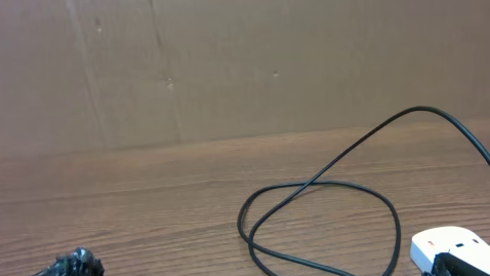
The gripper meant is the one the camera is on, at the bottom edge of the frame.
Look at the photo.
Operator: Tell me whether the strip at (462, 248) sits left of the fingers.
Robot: no
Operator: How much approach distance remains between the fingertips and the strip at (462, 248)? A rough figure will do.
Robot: Around 17cm to go.
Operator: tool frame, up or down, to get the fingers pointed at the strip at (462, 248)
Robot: Move down.
